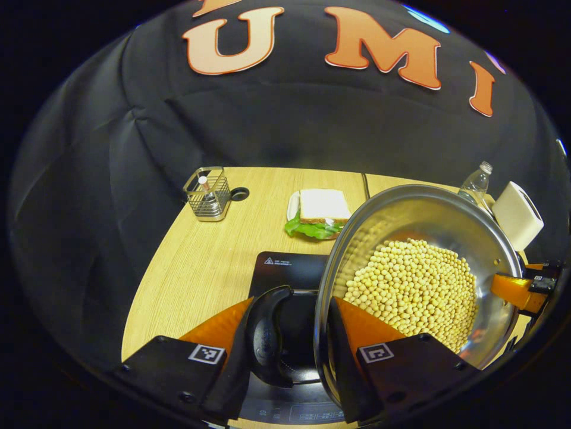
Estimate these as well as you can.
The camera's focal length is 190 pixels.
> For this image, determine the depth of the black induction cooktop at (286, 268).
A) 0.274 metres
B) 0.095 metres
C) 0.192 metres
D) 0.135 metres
A
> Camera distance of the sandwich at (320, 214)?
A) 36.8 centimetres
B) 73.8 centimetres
A
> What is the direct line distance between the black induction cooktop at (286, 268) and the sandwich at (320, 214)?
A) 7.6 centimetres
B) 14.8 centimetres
B
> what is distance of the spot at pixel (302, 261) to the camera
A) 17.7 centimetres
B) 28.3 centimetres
B
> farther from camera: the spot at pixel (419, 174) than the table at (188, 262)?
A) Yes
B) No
A
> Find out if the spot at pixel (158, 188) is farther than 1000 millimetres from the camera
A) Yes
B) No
B
